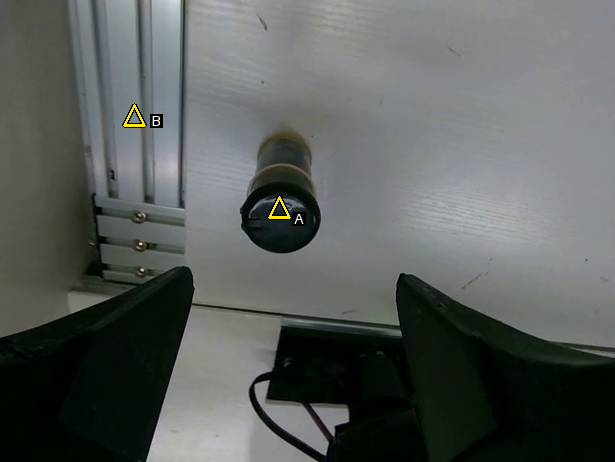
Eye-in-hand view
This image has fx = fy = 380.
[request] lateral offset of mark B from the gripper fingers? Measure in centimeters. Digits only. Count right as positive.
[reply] -12.4
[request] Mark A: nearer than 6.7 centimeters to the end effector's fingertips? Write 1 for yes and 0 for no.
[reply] 1
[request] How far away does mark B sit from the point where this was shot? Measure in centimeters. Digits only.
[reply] 27.9
